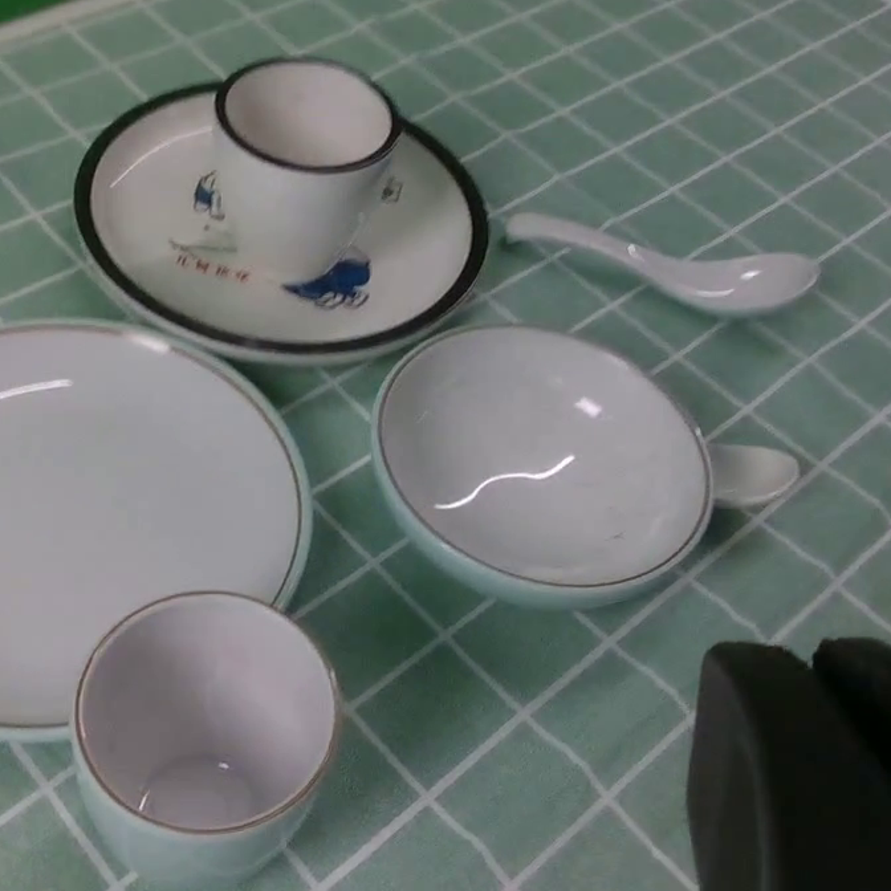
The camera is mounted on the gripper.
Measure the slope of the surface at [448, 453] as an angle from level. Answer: 13 degrees.
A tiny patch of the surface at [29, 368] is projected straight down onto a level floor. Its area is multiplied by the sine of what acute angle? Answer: 63 degrees.
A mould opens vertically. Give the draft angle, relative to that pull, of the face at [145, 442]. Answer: 86 degrees.
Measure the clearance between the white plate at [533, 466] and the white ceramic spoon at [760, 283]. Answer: 9.6 centimeters.
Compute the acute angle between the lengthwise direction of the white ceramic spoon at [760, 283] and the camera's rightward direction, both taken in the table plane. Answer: 7 degrees.
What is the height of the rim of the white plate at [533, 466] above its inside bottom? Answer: 3.8 centimeters.
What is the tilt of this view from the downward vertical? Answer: 41 degrees.
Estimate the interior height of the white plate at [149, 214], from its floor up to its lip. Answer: 1.7 centimeters.
